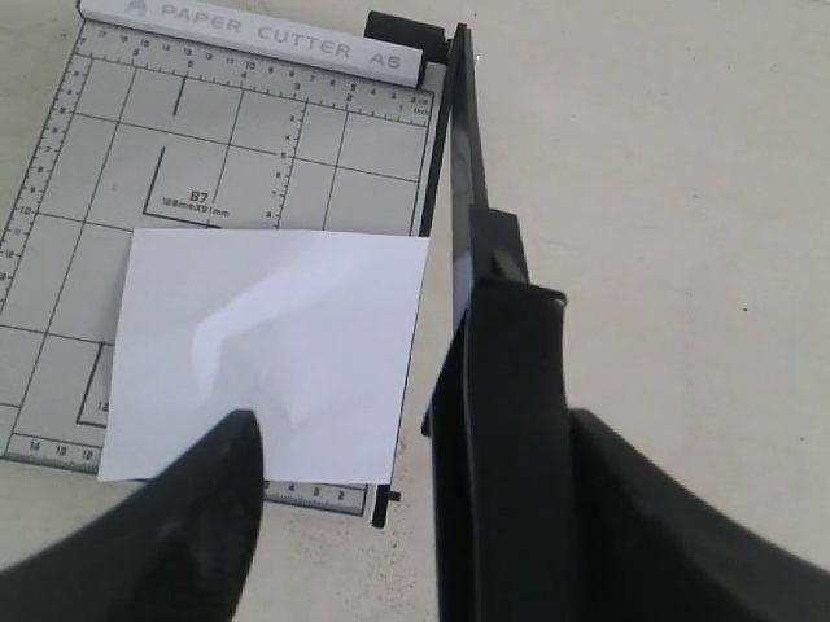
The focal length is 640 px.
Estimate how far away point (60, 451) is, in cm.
25.2
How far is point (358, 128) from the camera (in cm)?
30.5
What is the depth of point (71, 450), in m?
0.252
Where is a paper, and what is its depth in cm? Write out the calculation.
Position in the image: (287, 324)
Edge pixels: (115, 354), (408, 358)
Size in the image = sqrt((408 - 115)^2 + (358 - 354)^2) = 293 px
Real size ≈ 12.0 cm
Distance = focal length * real size / size in the image = 640 * 12.0 / 293 = 26.2 cm
